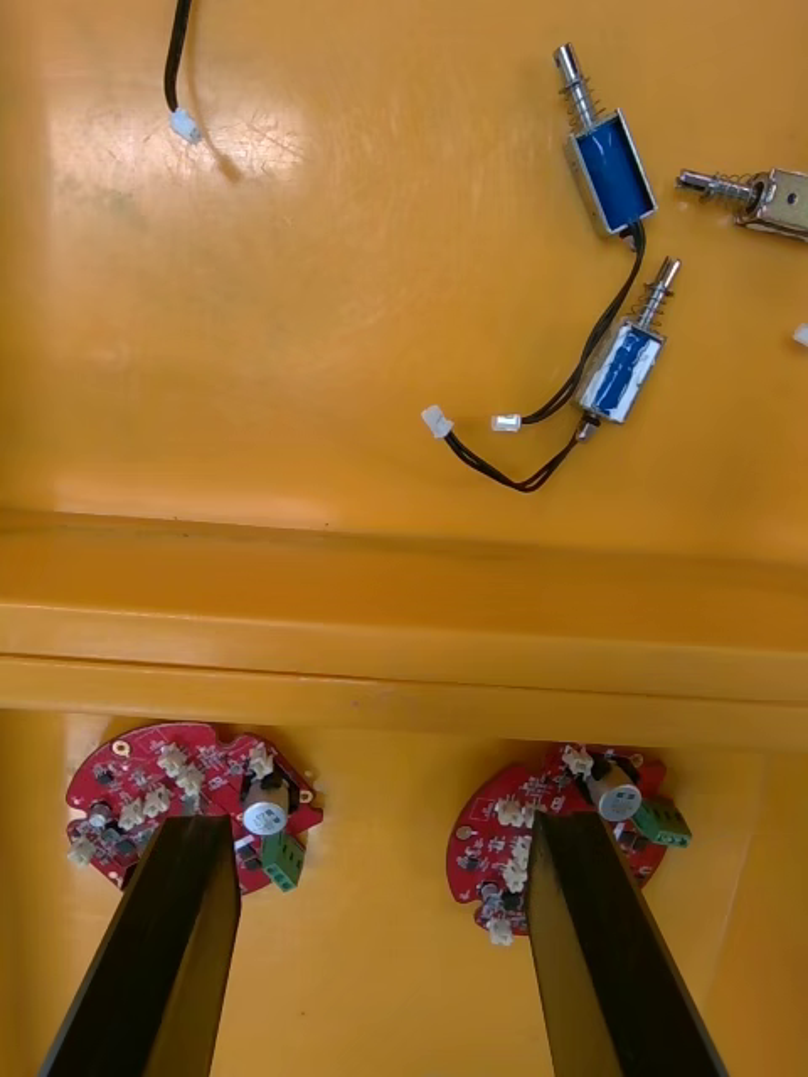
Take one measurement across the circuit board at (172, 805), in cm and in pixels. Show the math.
True size: about 9.4 cm
Opposite edges: (67, 803), (320, 810)
Size in the image = sqrt((320 - 67)^2 + (810 - 803)^2) = 253 px
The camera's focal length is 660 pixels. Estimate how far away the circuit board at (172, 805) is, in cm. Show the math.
Depth = focal length * true size / size in the image = 660 * 9.4 / 253 = 24.5 cm
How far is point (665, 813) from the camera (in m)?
0.250
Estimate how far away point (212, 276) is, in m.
0.207
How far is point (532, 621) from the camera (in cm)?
17.8
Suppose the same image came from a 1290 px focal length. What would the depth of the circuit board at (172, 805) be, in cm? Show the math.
Depth = focal length * true size / size in the image = 1290 * 9.4 / 253 = 47.9 cm
